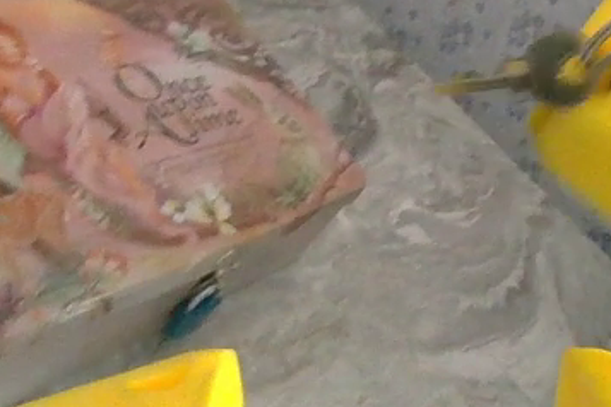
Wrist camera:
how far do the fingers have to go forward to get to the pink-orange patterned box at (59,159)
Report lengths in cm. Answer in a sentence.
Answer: The forward offset of the pink-orange patterned box at (59,159) from the gripper's fingertips along the tool axis is 19.9 centimetres.
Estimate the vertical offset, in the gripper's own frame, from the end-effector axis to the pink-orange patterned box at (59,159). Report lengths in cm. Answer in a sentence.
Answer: In the gripper's own frame, the vertical correction needed to align with the pink-orange patterned box at (59,159) is 7.0 centimetres down.
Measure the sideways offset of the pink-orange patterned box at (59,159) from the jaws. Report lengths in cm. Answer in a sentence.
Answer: Relative to the jaws, the side-to-side position of the pink-orange patterned box at (59,159) is 15.4 centimetres to the left.
